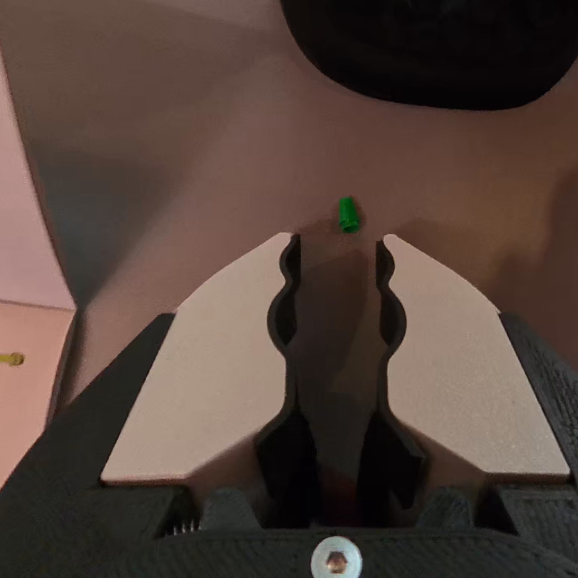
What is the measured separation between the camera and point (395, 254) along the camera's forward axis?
111 millimetres

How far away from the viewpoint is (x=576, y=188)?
0.163 metres

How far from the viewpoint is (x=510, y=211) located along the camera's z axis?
6.32 inches

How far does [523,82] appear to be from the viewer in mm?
155

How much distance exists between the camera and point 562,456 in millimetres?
61

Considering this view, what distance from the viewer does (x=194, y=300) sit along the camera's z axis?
4.00 inches

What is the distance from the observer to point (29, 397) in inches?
5.70

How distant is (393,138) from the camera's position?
0.160m

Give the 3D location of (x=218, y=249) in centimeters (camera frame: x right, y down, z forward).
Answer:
(-2.3, -1.5, 15.3)

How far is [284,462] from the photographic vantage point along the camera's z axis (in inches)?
2.99

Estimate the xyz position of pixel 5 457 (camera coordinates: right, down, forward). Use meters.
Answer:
(-0.084, 0.050, 0.143)

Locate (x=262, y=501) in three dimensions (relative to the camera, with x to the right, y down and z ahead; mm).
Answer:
(-4, 36, 77)

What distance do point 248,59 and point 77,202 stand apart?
80mm

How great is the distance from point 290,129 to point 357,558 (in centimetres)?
14.2
